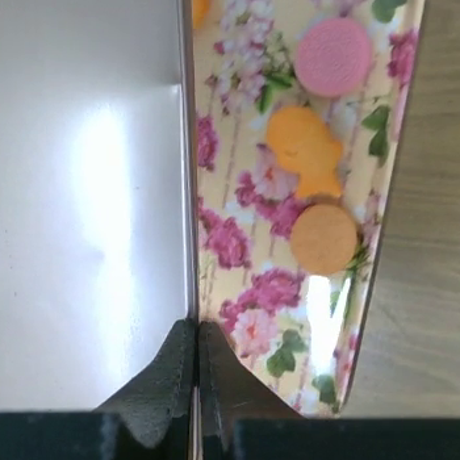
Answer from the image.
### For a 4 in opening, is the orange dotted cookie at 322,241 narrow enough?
yes

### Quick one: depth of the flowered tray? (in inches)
I'd estimate 13 in.

